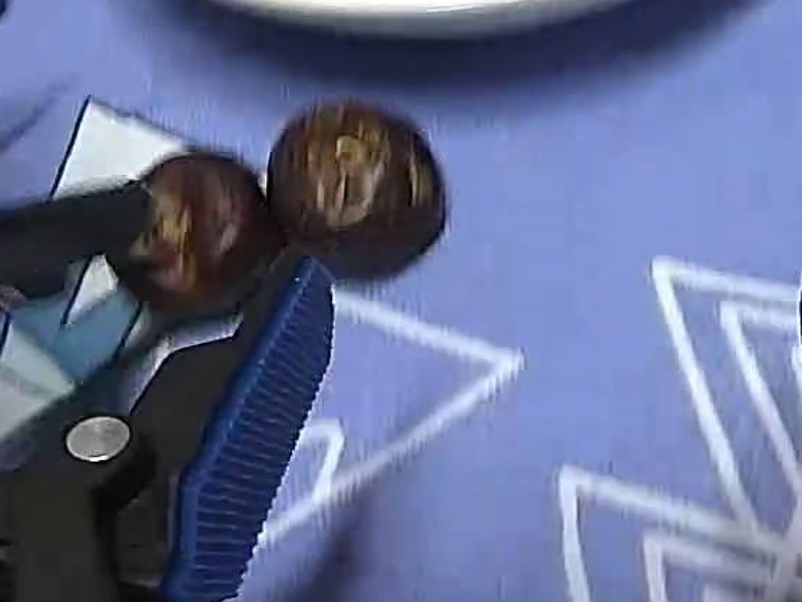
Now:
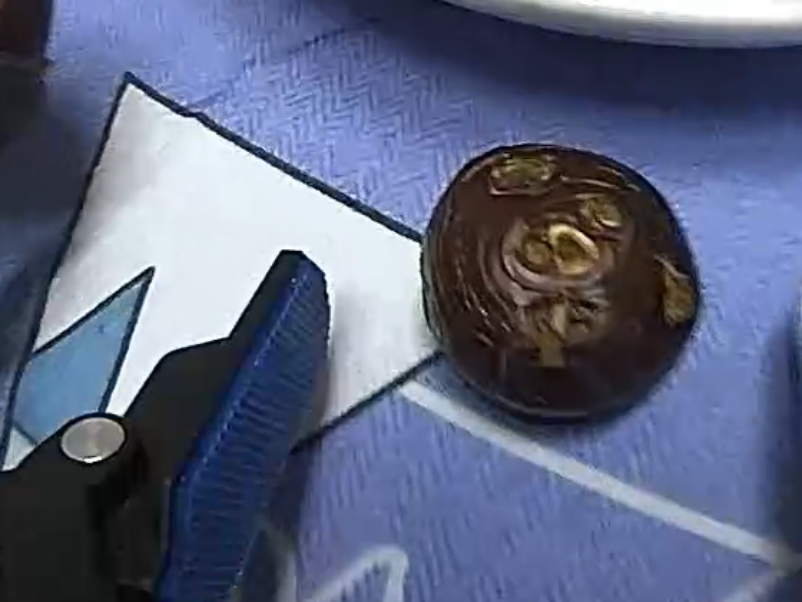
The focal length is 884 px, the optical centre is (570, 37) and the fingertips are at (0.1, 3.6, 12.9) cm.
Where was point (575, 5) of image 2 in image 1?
[371, 14]
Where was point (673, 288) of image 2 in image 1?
[416, 185]
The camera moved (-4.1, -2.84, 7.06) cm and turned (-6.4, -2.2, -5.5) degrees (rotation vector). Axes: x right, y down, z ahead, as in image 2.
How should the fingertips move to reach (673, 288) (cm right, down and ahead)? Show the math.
Match in image 1: (416, 185)
Lens distortion: small
With the camera's turn undone = (416, 185) rotated by (6.4, 2.2, 5.5) degrees = (444, 71)
Parallax in x = 444 - 673 = -229 px
Pixels from centre = 444 - 570 = -126 px
Depth = (focal length × move right - pixels from centre × move ahead) / parallax = (884 × (-4.1) - (-126) × 7.06) / (-229) = (-3624.4 - (-889.56)) / (-229) = -2734.84 / (-229) = 11.9 cm
Right of the camera = (x - centre x) × depth / focal length = (673 - 570) × 11.9 / 884 = 1.4 cm
Down from the camera = (y - centre y) × depth / focal length = (288 - 37) × 11.9 / 884 = 3.4 cm
Offset = (right, down, depth) - fingertips = (1.4, 3.4, 11.9) - (0.1, 3.6, 12.9) = (1.3, -0.2, -1.0) cm
Is that point where the fingertips would close? yes
